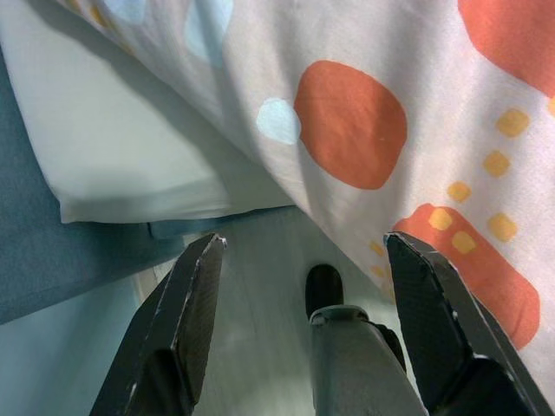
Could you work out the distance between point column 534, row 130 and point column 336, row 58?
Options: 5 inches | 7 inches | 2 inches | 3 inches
3 inches

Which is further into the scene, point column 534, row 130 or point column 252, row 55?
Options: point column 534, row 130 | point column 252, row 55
point column 252, row 55

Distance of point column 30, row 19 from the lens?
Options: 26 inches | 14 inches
14 inches

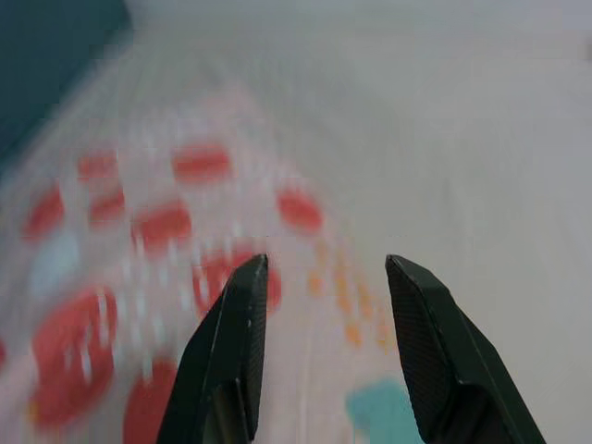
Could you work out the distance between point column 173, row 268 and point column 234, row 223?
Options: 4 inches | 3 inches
3 inches

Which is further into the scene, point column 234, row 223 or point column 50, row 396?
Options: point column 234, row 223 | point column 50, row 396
point column 234, row 223

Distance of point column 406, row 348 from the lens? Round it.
4 inches

